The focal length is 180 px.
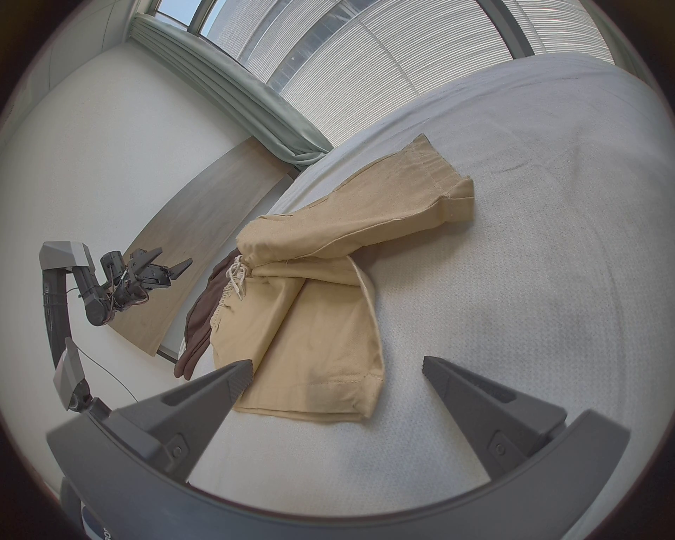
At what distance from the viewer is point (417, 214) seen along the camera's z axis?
103 mm

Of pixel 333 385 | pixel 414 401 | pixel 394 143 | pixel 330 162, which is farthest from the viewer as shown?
pixel 330 162

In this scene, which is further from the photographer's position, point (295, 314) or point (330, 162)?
point (330, 162)

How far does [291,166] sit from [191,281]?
3.378ft

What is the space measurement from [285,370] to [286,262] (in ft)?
0.365

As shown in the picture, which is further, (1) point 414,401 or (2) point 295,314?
(2) point 295,314

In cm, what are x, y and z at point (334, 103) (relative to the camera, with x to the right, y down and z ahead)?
(-1.7, -104.1, 89.0)

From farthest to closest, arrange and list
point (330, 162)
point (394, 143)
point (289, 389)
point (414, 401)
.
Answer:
point (330, 162)
point (394, 143)
point (289, 389)
point (414, 401)

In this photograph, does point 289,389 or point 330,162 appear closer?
point 289,389

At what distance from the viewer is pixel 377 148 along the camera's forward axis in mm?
363

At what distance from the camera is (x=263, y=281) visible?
11.45 inches

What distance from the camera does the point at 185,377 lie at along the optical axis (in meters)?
0.335

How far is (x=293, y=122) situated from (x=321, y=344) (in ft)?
4.365

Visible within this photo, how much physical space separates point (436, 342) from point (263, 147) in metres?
1.493

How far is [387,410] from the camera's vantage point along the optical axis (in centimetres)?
7.7

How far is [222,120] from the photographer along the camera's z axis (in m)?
0.935

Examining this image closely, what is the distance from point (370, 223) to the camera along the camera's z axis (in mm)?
121

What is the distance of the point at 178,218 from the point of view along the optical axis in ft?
2.400

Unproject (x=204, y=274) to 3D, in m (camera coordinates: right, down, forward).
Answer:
(-0.683, 0.025, 0.802)

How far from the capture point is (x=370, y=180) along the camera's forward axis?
253 mm

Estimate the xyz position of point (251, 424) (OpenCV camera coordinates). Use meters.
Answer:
(-0.079, 0.142, 0.125)

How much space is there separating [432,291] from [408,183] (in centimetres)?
13.1

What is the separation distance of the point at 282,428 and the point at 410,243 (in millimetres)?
173
